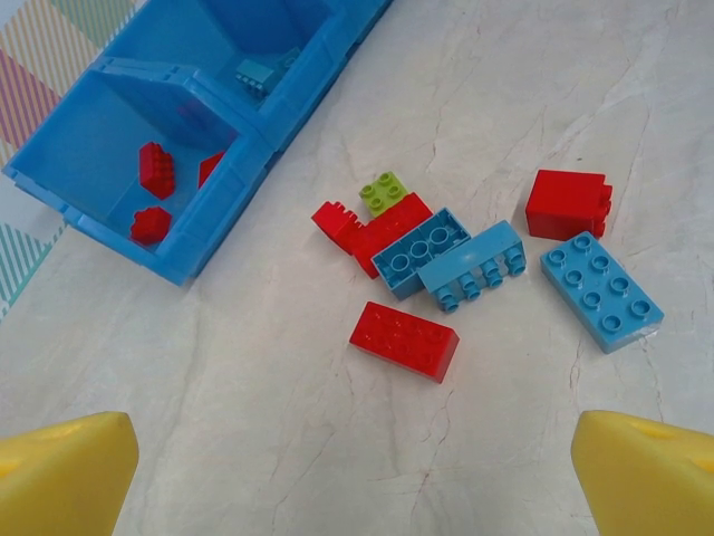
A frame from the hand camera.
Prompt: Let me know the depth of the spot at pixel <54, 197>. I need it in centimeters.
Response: roughly 36.9 cm

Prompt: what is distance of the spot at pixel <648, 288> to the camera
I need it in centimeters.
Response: roughly 24.8 cm

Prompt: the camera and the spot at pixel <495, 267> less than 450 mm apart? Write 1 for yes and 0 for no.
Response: 1

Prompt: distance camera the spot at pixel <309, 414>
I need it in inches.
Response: roughly 11.9 in

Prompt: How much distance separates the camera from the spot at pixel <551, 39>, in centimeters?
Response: roughly 36.2 cm

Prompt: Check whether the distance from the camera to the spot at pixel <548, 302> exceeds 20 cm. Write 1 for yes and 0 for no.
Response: 1

